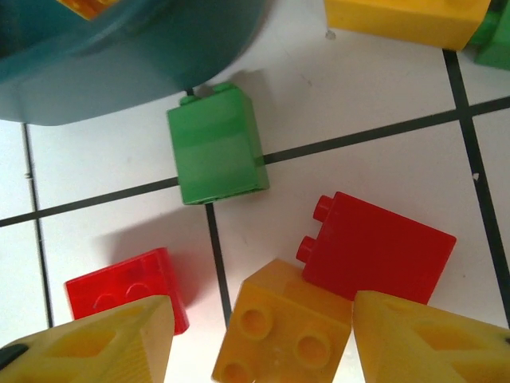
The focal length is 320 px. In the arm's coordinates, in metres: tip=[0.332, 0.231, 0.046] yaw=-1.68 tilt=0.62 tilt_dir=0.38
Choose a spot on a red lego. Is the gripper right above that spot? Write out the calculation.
Red lego: at (367, 247)
Where the gripper would land: (261, 311)
Offset right in the picture ~ 0.030 m
Offset up in the picture ~ 0.017 m
Picture right, in the arm's axes = (cos(yaw), sin(yaw)) = (cos(-1.68), sin(-1.68)) = (-0.109, -0.994)
Picture up, in the arm's axes = (-sin(yaw), cos(yaw)) = (0.994, -0.109)
Move = offset right * picture right + offset up * picture up = 0.030 * (-0.109, -0.994) + 0.017 * (0.994, -0.109) = (0.014, -0.032) m
New position = tip + move = (0.332, 0.231) + (0.014, -0.032) = (0.346, 0.199) m
Distance to move = sqrt(0.014**2 + (-0.032)**2) = 0.035 m
Lined up (within 0.02 m)? 0.035 >= 0.02, so no
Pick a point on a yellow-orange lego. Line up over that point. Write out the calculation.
Yellow-orange lego: at (289, 329)
Where the gripper would land: (261, 311)
Offset right in the picture ~ 0.009 m
Offset up in the picture ~ -0.003 m
Picture right, in the arm's axes = (cos(yaw), sin(yaw)) = (cos(-1.68), sin(-1.68)) = (-0.109, -0.994)
Picture up, in the arm's axes = (-sin(yaw), cos(yaw)) = (0.994, -0.109)
Move = offset right * picture right + offset up * picture up = 0.009 * (-0.109, -0.994) + (-0.003) * (0.994, -0.109) = (-0.004, -0.009) m
New position = tip + move = (0.332, 0.231) + (-0.004, -0.009) = (0.328, 0.222) m
Distance to move = sqrt((-0.004)**2 + (-0.009)**2) = 0.010 m
Lined up before moving (within 0.02 m)? 0.010 < 0.02, so yes
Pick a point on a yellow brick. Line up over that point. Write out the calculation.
Yellow brick: at (438, 23)
Where the gripper would land: (261, 311)
Offset right in the picture ~ 0.054 m
Offset up in the picture ~ 0.086 m
Picture right, in the arm's axes = (cos(yaw), sin(yaw)) = (cos(-1.68), sin(-1.68)) = (-0.109, -0.994)
Picture up, in the arm's axes = (-sin(yaw), cos(yaw)) = (0.994, -0.109)
Move = offset right * picture right + offset up * picture up = 0.054 * (-0.109, -0.994) + 0.086 * (0.994, -0.109) = (0.080, -0.063) m
New position = tip + move = (0.332, 0.231) + (0.080, -0.063) = (0.412, 0.168) m
Distance to move = sqrt(0.080**2 + (-0.063)**2) = 0.102 m
Lined up before moving (within 0.02 m)? 0.102 >= 0.02, so no
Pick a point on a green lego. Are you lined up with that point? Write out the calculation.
Green lego: at (213, 128)
Where the gripper would land: (261, 311)
Offset right in the picture ~ -0.023 m
Offset up in the picture ~ 0.062 m
Picture right, in the arm's axes = (cos(yaw), sin(yaw)) = (cos(-1.68), sin(-1.68)) = (-0.109, -0.994)
Picture up, in the arm's axes = (-sin(yaw), cos(yaw)) = (0.994, -0.109)
Move = offset right * picture right + offset up * picture up = -0.023 * (-0.109, -0.994) + 0.062 * (0.994, -0.109) = (0.064, 0.016) m
New position = tip + move = (0.332, 0.231) + (0.064, 0.016) = (0.396, 0.247) m
Distance to move = sqrt(0.064**2 + 0.016**2) = 0.066 m
Lined up (within 0.02 m)? 0.066 >= 0.02, so no
